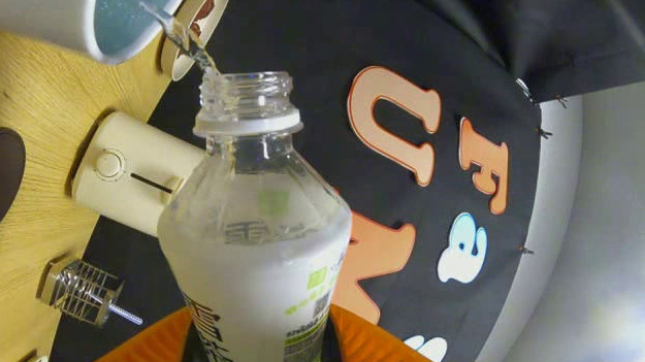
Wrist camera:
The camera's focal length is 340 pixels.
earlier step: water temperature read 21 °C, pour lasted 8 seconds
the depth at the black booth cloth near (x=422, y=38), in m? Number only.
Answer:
0.923
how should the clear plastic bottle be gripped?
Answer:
gently, so it doesn't get squeezed
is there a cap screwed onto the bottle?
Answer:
no, it's open
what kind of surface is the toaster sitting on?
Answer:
a light wood-look tabletop
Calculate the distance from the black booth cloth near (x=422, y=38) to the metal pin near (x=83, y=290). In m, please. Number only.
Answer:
1.079
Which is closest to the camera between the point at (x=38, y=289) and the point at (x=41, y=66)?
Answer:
point at (x=41, y=66)
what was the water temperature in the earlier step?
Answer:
the water temperature was 21 °c.
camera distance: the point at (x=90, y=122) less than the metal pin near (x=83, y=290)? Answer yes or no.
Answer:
Yes
